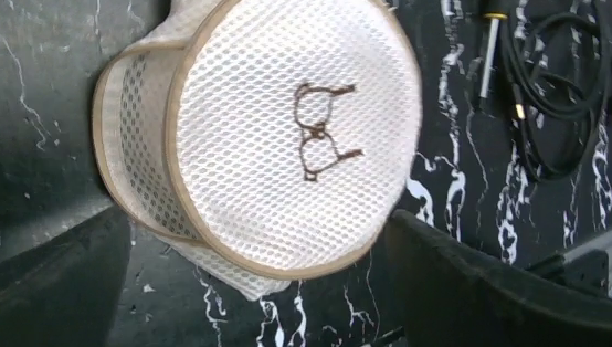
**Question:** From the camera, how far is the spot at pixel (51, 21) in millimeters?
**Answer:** 218

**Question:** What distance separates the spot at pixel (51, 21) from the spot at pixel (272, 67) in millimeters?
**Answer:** 110

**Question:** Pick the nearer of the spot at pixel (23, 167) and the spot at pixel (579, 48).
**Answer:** spot at pixel (23, 167)

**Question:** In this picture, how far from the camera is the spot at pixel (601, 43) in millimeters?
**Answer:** 462

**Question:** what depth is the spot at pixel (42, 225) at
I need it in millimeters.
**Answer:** 227

